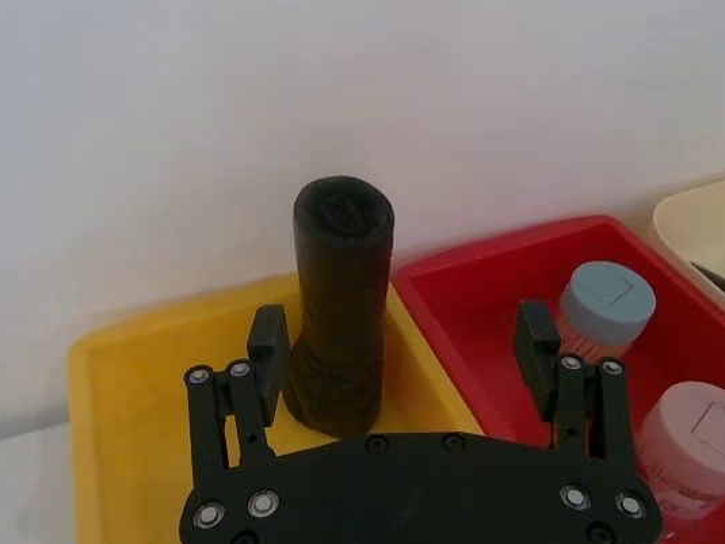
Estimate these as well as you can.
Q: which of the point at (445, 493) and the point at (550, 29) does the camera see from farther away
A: the point at (550, 29)
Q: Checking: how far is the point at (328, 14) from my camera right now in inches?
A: approx. 9.4 in
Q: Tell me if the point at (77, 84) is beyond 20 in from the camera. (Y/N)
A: N
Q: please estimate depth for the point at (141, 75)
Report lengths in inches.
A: approx. 9.1 in
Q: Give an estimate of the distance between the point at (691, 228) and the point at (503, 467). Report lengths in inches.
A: approx. 16.4 in
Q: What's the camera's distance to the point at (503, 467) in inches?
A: approx. 4.4 in
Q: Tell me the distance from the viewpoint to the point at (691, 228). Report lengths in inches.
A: approx. 17.2 in
